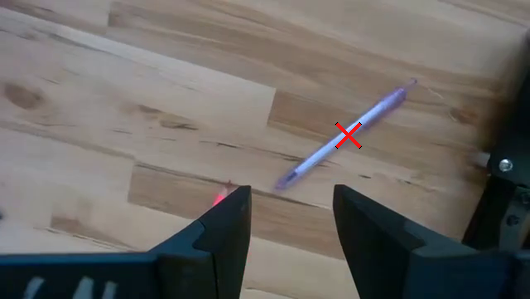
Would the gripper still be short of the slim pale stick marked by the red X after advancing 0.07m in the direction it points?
yes
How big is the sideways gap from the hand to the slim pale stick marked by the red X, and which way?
0.055m right
